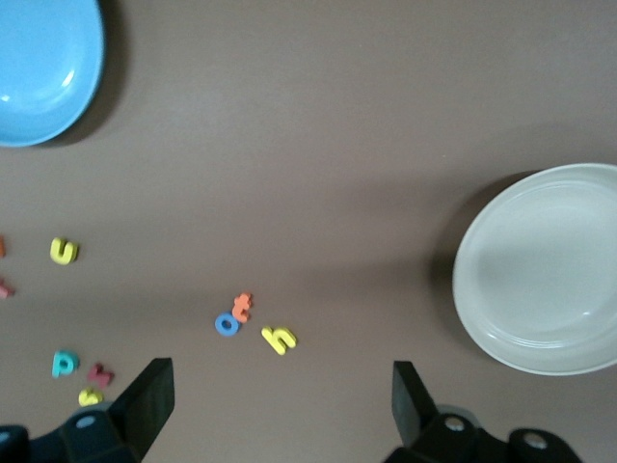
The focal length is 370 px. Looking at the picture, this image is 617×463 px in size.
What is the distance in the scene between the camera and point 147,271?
1.301 ft

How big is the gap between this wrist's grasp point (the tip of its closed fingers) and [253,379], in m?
0.28

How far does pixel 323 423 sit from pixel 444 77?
0.38m

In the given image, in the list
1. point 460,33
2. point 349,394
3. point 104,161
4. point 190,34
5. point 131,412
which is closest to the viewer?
point 131,412

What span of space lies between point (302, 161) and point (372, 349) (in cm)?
20.7

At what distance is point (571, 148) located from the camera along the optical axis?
0.33 metres

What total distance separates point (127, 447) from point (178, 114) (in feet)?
1.05

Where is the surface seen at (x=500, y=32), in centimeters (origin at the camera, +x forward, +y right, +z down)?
(31.0, 15.9, -16.9)

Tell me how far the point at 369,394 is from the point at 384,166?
0.24m

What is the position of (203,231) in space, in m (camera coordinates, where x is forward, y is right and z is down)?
(0.380, -0.109, -0.001)

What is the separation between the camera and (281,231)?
37.1cm

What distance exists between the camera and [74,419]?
0.10 metres

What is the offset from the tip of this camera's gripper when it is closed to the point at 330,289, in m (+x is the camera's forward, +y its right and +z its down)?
(0.216, 0.030, -0.002)

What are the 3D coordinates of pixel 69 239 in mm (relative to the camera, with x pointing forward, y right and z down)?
(397, -259, 7)

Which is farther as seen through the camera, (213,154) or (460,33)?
(213,154)

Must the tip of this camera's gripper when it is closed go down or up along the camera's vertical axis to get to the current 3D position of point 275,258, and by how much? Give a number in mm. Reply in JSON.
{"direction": "up", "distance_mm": 33}

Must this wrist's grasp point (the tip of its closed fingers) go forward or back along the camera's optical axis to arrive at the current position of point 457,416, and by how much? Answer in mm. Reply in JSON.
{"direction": "back", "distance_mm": 57}

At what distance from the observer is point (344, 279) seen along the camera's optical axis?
0.38 meters

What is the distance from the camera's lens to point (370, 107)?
33.5cm

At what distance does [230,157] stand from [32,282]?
10.77 inches

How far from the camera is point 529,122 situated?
324mm

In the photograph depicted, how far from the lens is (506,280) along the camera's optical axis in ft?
1.16

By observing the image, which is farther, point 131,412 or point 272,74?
point 272,74

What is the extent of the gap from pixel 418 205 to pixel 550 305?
0.16 meters

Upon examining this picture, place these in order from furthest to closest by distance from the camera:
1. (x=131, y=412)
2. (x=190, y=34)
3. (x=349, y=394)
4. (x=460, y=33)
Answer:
(x=349, y=394), (x=190, y=34), (x=460, y=33), (x=131, y=412)

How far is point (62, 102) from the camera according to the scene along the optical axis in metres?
0.35

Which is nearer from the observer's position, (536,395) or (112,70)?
(112,70)
